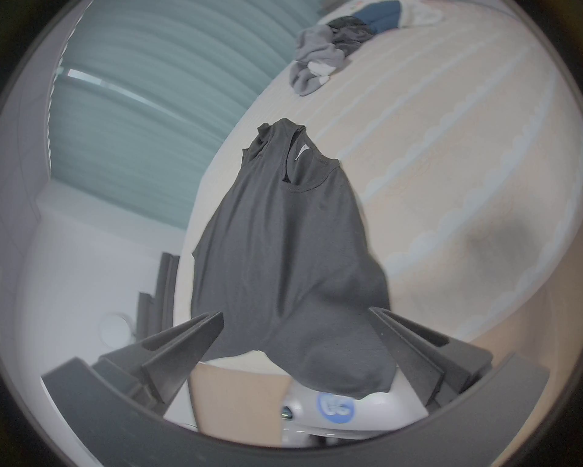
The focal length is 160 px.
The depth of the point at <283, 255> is 20 cm.
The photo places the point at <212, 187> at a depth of 76 cm.
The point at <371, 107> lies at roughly 18 cm from the camera.
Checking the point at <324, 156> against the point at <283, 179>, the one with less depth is the point at <324, 156>.
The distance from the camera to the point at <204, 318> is 8 cm.
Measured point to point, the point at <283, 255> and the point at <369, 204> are 12 cm apart.
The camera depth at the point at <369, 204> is 15 cm.
